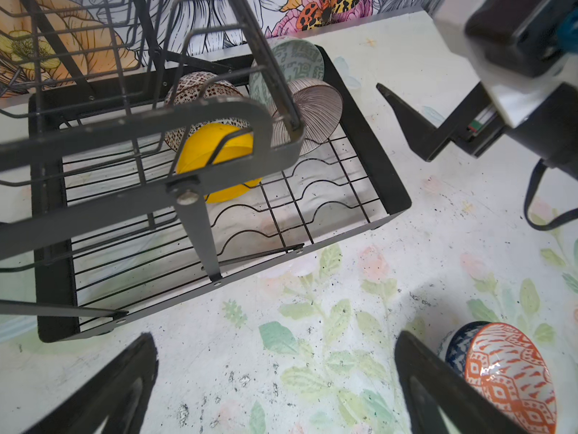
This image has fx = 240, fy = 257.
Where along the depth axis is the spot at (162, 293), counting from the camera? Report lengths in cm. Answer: The image puts the spot at (162, 293) at a depth of 29.3 centimeters.
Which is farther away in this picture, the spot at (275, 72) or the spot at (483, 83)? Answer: Of the pair the spot at (275, 72) and the spot at (483, 83), the one farther out is the spot at (483, 83).
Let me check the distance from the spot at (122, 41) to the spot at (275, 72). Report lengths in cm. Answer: Measured point to point, the spot at (122, 41) and the spot at (275, 72) are 42.8 centimeters apart.
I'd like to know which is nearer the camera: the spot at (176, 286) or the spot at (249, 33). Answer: Of the two, the spot at (176, 286) and the spot at (249, 33), the one nearest the camera is the spot at (249, 33).
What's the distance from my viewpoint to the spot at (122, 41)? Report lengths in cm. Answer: The spot at (122, 41) appears at a camera distance of 37.3 centimeters.
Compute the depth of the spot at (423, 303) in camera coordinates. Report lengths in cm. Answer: The spot at (423, 303) is at a depth of 35.0 centimeters.
